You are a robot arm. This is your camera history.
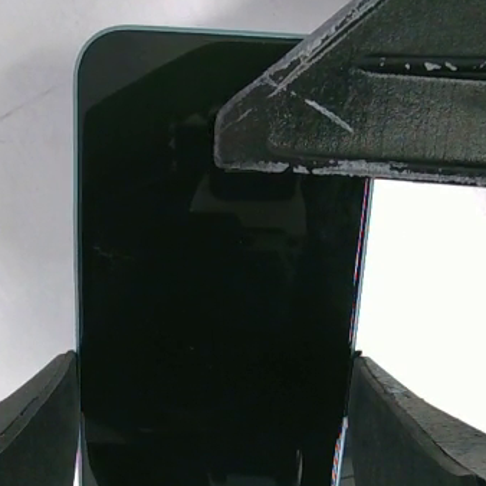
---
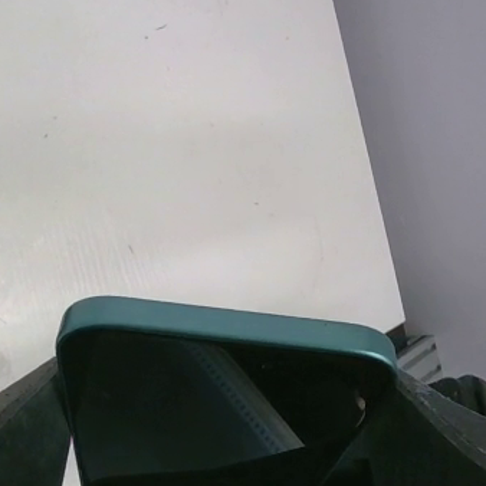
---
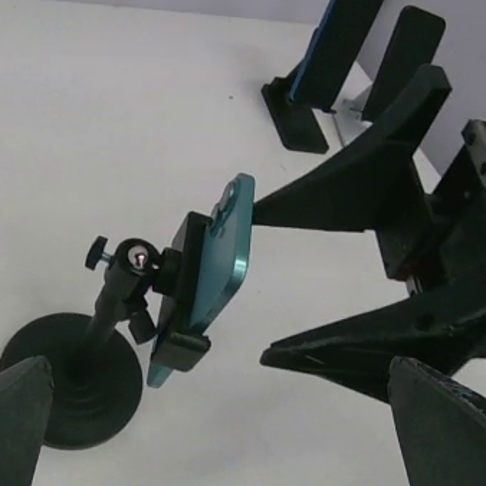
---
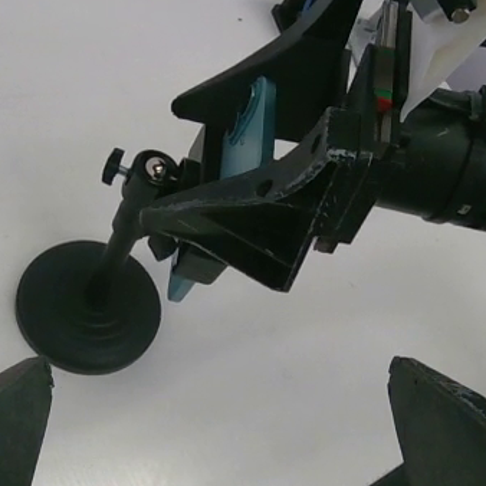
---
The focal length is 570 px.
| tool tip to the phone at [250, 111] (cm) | 17.3 |
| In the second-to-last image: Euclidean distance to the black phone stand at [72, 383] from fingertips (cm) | 30.4 |
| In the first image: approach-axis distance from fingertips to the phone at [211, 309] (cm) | 0.7 |
